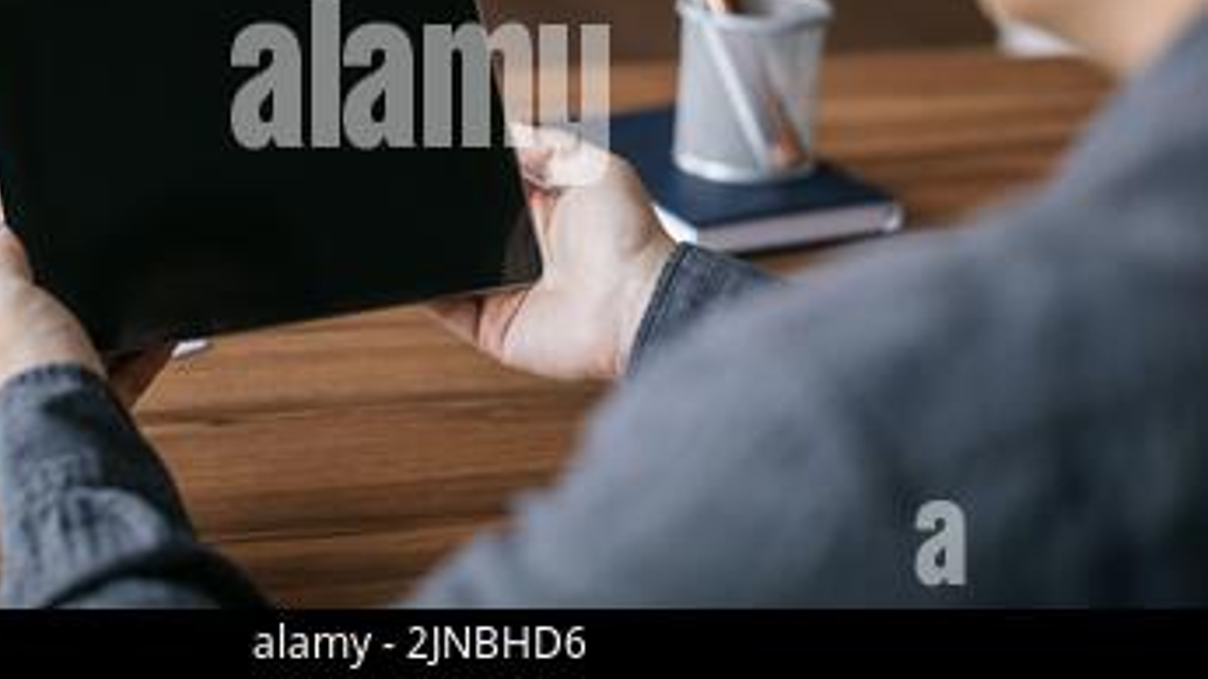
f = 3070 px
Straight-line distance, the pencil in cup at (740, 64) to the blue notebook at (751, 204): 9 cm.
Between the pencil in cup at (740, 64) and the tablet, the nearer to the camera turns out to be the tablet.
